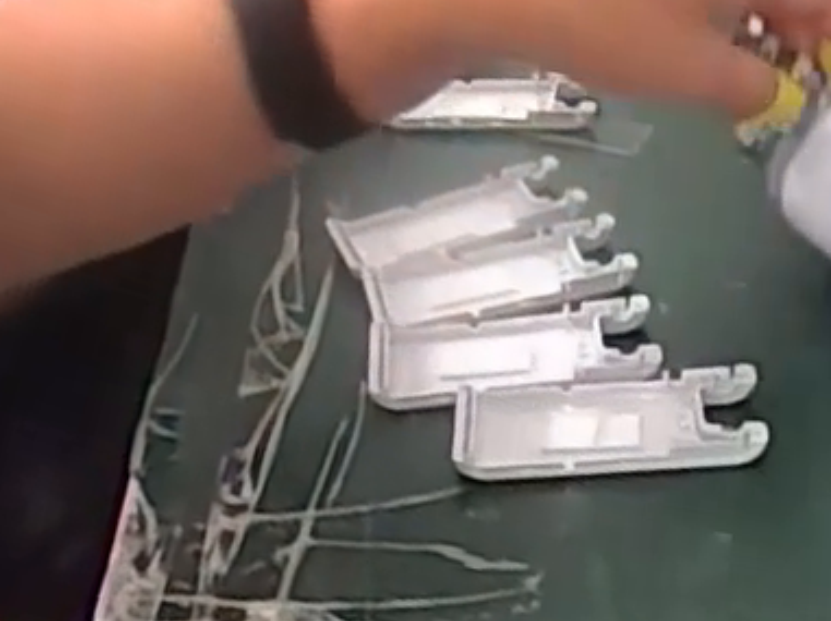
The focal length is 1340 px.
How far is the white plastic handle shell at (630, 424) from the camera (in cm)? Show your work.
Endpoints: (450, 454), (769, 427)
True span ≈ 11.2 cm
Span in the image = √((769 - 450)² + (454 - 427)²) = 320 px
Depth = focal length · true span / span in the image = 1340 · 11.2 / 320 = 46.9 cm
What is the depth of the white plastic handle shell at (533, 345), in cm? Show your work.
Endpoints: (367, 380), (660, 349)
True span ≈ 11.1 cm
Span in the image = √((660 - 367)² + (380 - 349)²) = 295 px
Depth = focal length · true span / span in the image = 1340 · 11.1 / 295 = 50.4 cm
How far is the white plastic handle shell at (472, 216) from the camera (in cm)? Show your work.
Endpoints: (341, 259), (578, 190)
True span ≈ 10.6 cm
Span in the image = √((578 - 341)² + (259 - 190)²) = 247 px
Depth = focal length · true span / span in the image = 1340 · 10.6 / 247 = 57.5 cm
